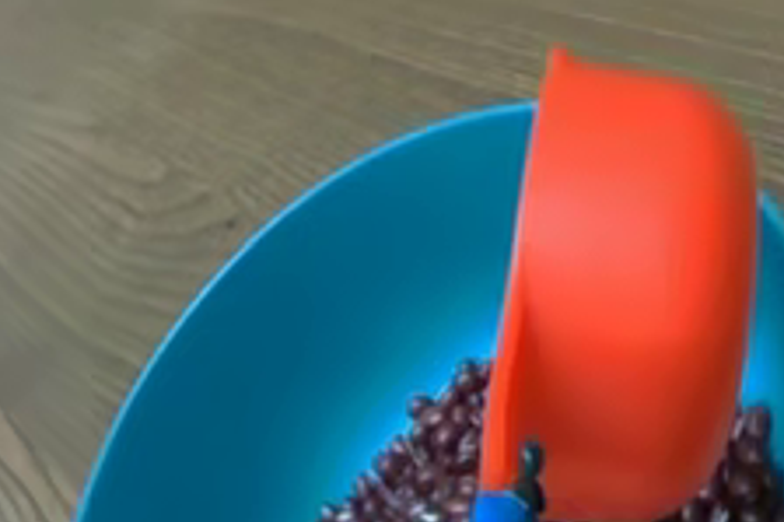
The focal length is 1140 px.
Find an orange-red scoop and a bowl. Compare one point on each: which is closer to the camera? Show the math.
Orange-red scoop: at (635, 218), depth ≈ 14.0 cm
Bowl: at (341, 320), depth ≈ 28.9 cm
Compare the depths: 14.0 < 28.9
Closer: orange-red scoop
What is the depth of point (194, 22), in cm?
60.2
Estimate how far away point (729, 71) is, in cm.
38.9
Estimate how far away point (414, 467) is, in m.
0.285
